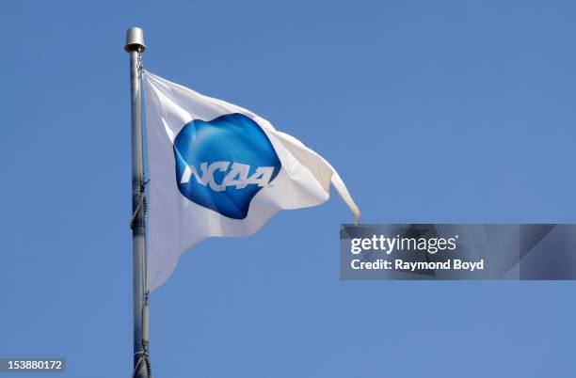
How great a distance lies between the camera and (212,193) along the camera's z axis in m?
23.0

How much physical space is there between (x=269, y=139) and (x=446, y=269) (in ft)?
29.8

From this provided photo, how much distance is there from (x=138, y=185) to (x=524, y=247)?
16856mm

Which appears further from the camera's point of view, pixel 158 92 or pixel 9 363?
pixel 9 363

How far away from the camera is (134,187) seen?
71.8 feet

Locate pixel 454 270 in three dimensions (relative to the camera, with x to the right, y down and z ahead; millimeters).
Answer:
(3845, 1884, 31969)

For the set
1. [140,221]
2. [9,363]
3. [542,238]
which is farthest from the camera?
[542,238]

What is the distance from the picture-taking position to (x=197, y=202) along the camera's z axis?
905 inches

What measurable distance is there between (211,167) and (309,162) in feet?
5.77

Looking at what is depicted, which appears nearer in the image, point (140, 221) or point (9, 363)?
point (140, 221)

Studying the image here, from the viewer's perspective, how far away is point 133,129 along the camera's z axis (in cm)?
2203

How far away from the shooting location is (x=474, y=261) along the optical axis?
32.9 metres

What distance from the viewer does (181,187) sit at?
2305 centimetres

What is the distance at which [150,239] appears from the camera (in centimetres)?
2252

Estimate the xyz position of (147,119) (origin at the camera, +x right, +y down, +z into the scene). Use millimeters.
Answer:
(-2410, -1185, 23656)

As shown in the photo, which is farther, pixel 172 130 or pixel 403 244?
pixel 403 244

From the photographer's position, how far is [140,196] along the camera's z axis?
71.5ft

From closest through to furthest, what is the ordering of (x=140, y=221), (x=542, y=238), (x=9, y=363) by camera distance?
(x=140, y=221)
(x=9, y=363)
(x=542, y=238)

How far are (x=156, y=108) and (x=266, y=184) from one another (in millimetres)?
2298

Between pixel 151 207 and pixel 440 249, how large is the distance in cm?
1169

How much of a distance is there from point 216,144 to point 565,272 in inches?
624

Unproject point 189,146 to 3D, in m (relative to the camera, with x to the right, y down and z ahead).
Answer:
(-1.67, -0.73, 23.44)

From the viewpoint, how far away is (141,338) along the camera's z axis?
20844 mm
